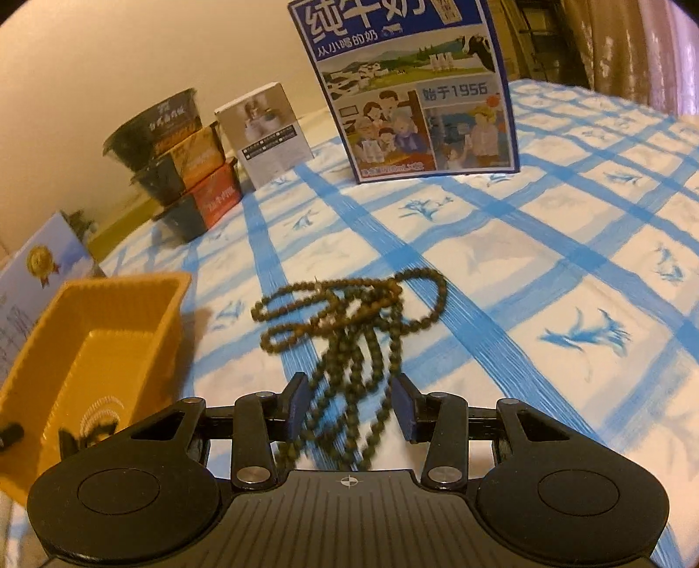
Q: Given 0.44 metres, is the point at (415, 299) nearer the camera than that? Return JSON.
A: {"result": true}
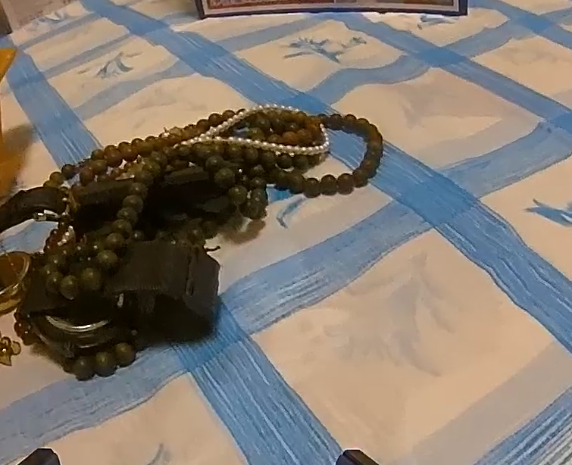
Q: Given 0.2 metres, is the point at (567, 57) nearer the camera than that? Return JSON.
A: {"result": false}
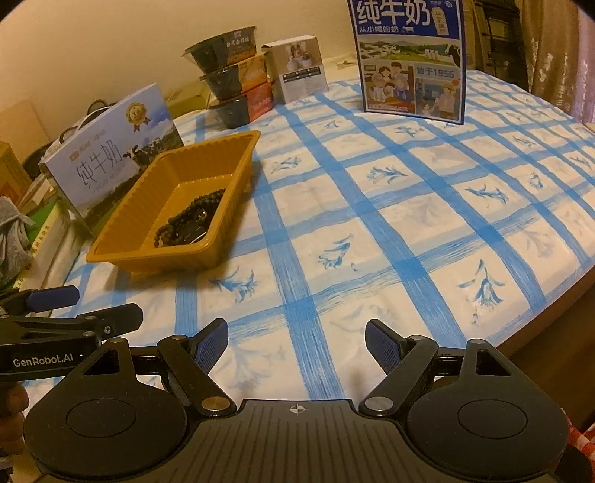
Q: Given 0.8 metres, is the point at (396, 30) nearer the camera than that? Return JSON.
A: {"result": true}
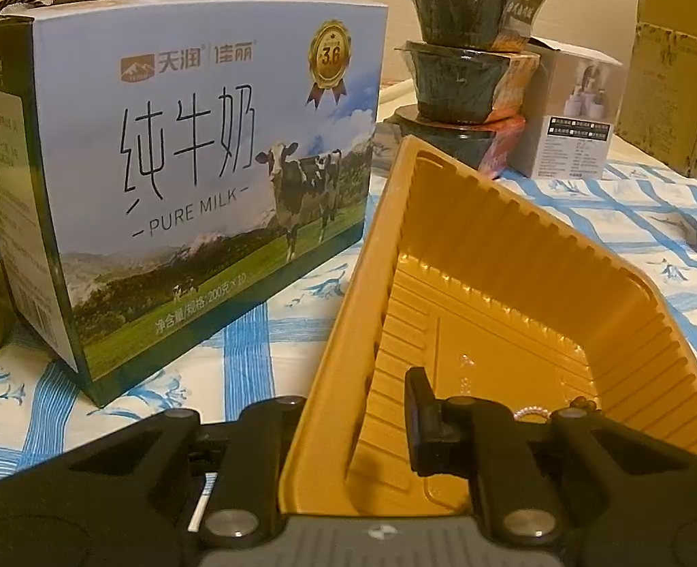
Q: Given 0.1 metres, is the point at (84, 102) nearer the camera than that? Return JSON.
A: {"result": false}
